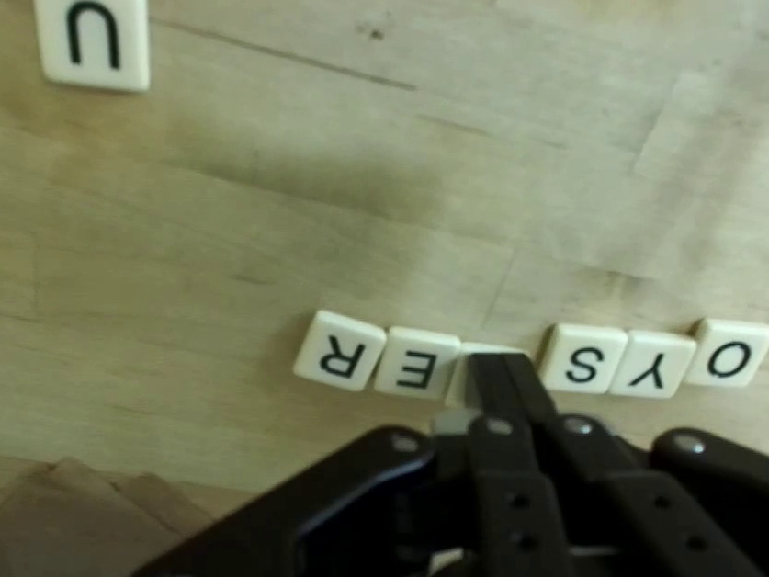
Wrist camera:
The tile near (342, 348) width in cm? 1.9 centimetres.
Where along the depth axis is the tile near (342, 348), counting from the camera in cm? 16.5 centimetres.
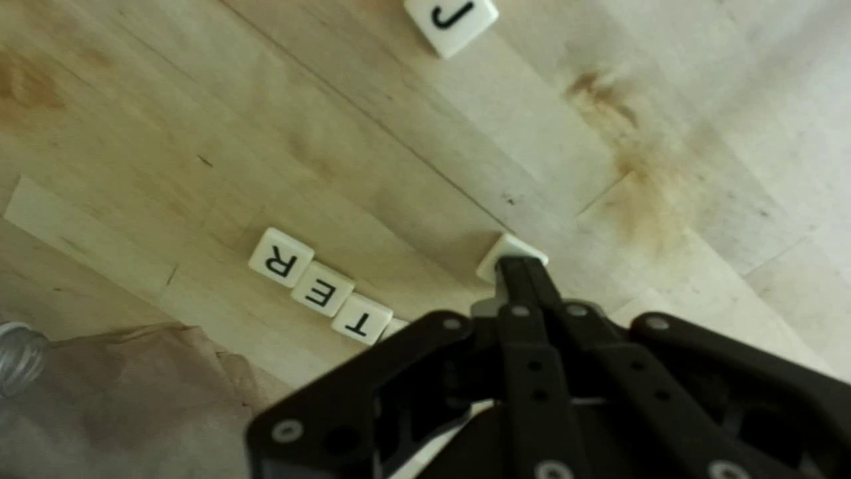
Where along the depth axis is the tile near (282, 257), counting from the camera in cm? 17.6 centimetres.
